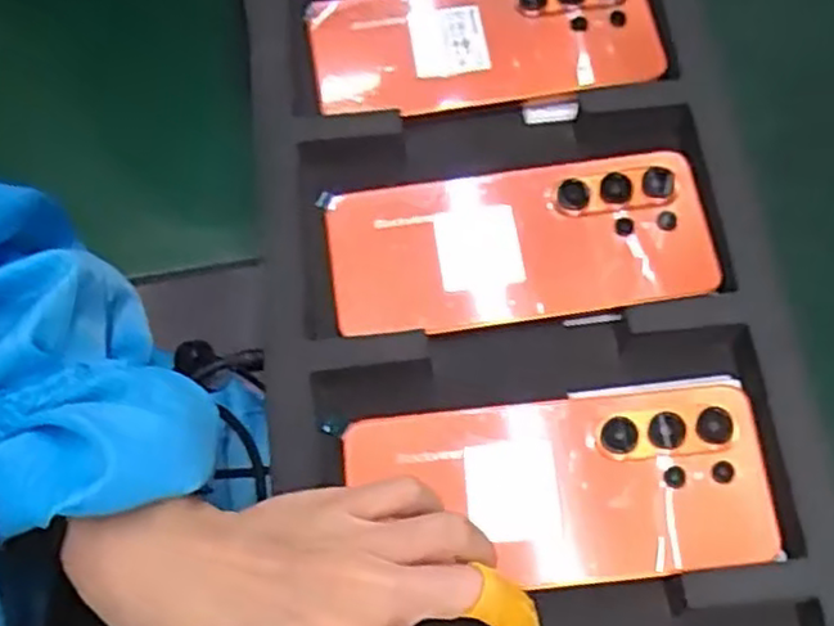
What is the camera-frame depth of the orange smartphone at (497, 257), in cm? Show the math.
Opposite edges: (330, 272), (709, 222)
Physical size parallel to the image plane ≈ 17.1 cm
Apparent size = √((709 - 330)² + (272 - 222)²) = 382 px
Focal length ≈ 840 px
Distance from the camera = focal length · physical size / apparent size = 840 · 17.1 / 382 = 37.6 cm
